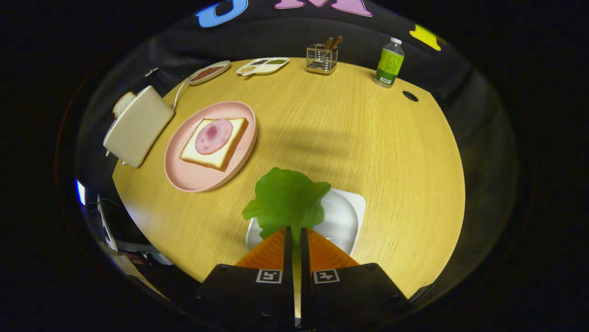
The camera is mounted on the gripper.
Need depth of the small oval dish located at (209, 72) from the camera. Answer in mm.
around 401 mm
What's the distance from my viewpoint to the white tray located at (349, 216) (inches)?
around 7.1 in
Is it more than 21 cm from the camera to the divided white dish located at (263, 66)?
yep
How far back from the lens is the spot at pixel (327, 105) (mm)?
around 274 mm
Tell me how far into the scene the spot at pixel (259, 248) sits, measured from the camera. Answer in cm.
around 10.3 cm
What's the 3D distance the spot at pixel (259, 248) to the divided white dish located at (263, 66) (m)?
around 0.537 m
